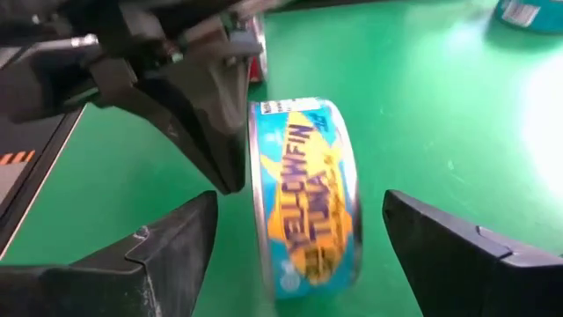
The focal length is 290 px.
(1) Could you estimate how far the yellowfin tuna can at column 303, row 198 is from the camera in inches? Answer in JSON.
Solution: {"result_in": 3.9}
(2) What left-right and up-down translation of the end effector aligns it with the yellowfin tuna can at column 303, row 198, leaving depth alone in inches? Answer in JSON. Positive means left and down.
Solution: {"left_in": 0.1, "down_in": -0.3}
